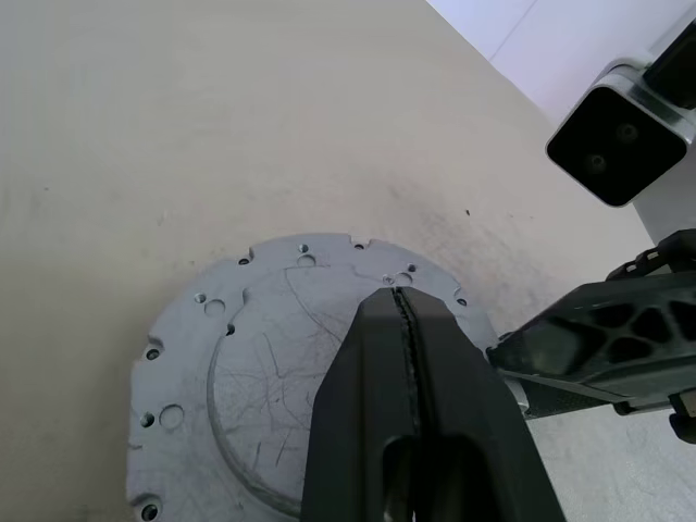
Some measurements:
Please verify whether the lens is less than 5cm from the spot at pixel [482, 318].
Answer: no
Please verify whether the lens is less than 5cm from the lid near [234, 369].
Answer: no
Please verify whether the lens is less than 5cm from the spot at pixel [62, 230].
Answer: no
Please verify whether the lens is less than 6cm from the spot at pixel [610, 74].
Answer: no
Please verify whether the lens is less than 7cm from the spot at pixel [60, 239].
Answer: no
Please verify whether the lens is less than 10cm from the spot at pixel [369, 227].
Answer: no
